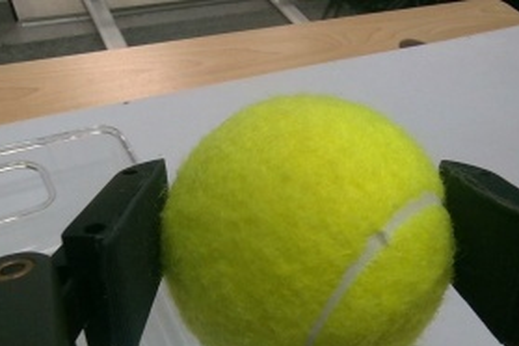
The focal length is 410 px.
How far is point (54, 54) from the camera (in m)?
1.405
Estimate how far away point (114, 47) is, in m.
1.420
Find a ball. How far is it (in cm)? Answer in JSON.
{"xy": [307, 239], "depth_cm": 7.8}
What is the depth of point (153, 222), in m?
0.097
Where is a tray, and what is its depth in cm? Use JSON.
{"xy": [21, 183], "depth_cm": 24.8}
